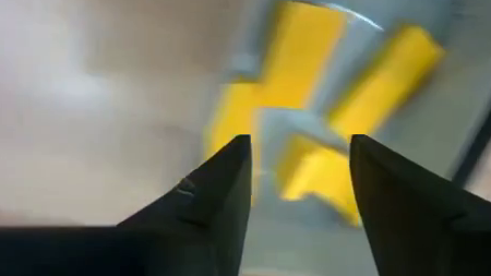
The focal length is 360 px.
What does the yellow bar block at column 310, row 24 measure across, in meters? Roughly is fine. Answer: Somewhere near 0.03 meters.
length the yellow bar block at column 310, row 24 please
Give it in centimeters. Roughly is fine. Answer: 6 centimeters.
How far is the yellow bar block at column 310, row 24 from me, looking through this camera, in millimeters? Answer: About 185 millimeters.
